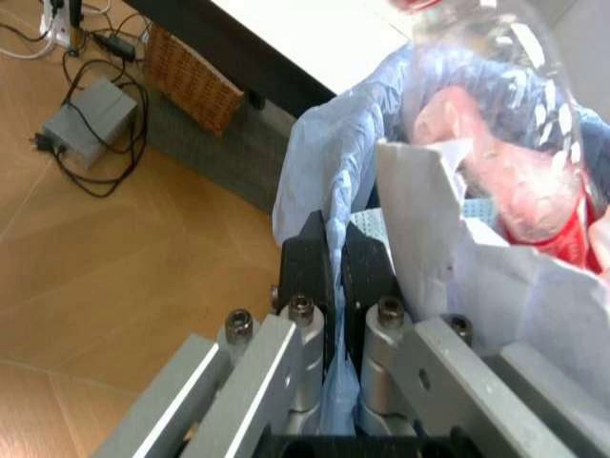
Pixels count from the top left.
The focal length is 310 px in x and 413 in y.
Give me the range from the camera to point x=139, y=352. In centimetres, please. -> It's roughly 77.3 centimetres from the lens.
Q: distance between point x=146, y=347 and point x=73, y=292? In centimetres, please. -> Just about 20.1 centimetres.
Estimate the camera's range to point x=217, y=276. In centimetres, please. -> 96.9 centimetres, roughly.
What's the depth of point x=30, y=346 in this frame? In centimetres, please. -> The depth is 67.2 centimetres.
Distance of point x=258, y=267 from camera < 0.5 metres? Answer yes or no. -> no
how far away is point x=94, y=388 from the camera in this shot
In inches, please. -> Point x=94, y=388 sits about 27.5 inches away.
